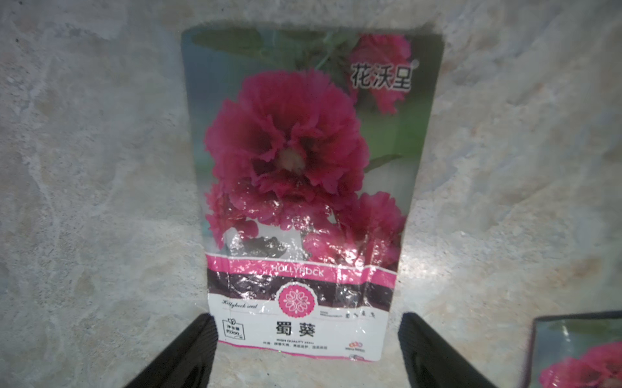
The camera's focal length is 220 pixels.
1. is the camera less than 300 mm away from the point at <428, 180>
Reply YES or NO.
YES
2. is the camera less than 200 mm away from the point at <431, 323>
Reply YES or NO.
YES
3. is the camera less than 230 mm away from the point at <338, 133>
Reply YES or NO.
YES
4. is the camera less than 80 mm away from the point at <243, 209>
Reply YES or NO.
NO
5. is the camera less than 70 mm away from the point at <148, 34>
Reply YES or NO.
NO
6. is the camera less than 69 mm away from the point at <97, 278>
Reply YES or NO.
NO
